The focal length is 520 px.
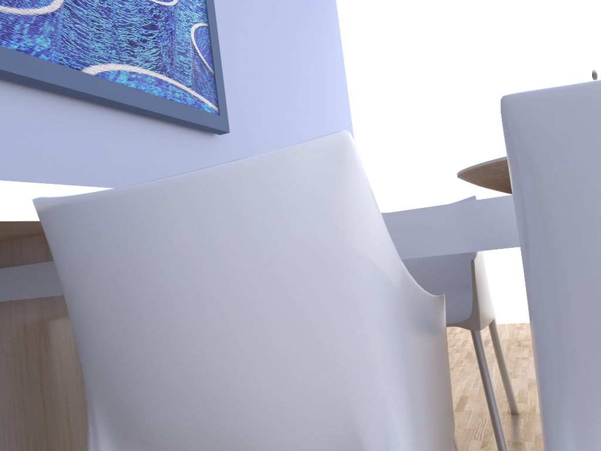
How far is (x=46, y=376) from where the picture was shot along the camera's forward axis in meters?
1.10

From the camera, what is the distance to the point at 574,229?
1.38 ft

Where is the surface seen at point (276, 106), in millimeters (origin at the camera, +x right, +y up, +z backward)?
(-130, 632, -2770)

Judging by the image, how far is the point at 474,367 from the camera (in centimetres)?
253

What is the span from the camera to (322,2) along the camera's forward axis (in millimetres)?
3693

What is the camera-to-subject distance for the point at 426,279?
1.92 metres

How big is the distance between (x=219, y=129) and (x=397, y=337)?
1675 millimetres

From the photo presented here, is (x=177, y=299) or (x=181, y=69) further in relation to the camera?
(x=181, y=69)

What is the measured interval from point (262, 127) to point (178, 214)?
2.13 meters

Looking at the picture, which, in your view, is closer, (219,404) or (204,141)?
(219,404)

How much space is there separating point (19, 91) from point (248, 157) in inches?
44.8

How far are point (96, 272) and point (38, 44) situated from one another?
103 cm

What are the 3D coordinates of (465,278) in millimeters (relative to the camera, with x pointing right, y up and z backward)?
(583, -188, -1844)

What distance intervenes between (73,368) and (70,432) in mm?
133

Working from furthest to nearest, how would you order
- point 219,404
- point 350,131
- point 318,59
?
point 350,131, point 318,59, point 219,404

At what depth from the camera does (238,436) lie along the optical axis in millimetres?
556

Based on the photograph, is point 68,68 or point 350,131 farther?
point 350,131

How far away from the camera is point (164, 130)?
189 cm

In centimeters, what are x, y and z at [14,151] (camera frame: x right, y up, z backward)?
(-73, 19, -132)

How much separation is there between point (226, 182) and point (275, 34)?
259 cm

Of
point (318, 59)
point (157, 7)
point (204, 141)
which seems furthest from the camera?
point (318, 59)

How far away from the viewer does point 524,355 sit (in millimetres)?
2642

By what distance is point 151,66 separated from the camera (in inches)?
69.1
